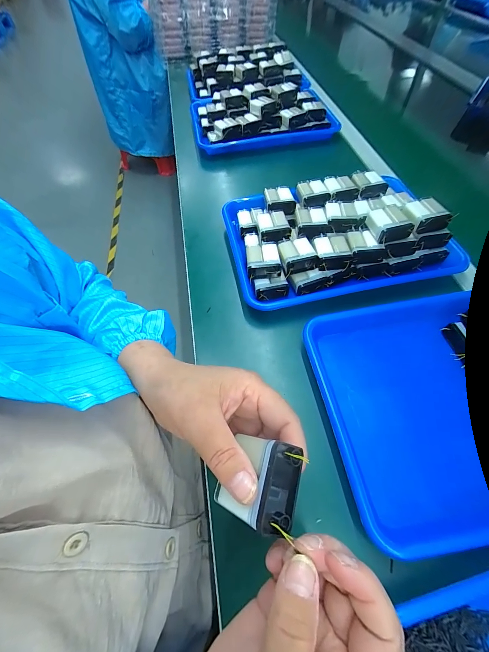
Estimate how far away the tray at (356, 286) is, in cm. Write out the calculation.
Edges: (239, 290), (462, 247)
Actual size ≈ 35.5 cm
Size in the image = √((462 - 239)² + (290 - 247)²) = 227 px
Focal length ≈ 280 px
Depth = focal length × actual size / size in the image = 280 × 35.5 / 227 = 43.8 cm
